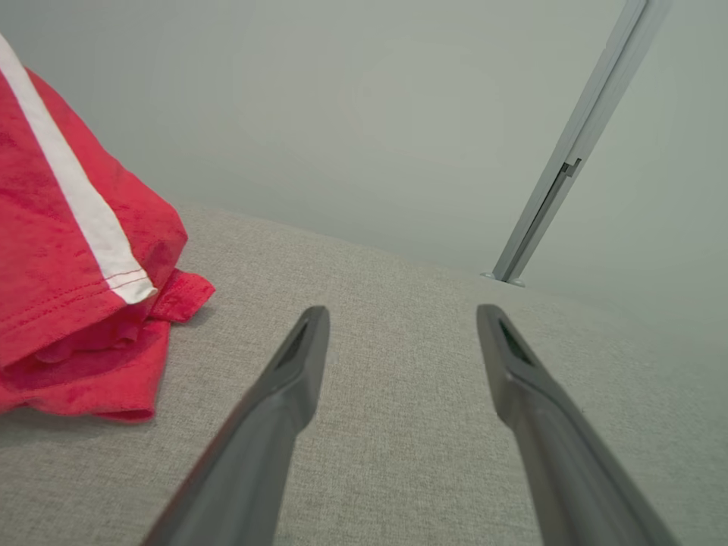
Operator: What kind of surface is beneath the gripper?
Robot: A plain, greyish fabric-like surface
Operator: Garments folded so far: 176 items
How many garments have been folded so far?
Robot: So far, 176 items have been folded.
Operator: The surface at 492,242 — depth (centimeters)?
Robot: approximately 70 centimetres
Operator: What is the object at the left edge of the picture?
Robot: A piece of red clothing with a white stripe
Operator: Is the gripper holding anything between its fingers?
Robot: No, it's empty
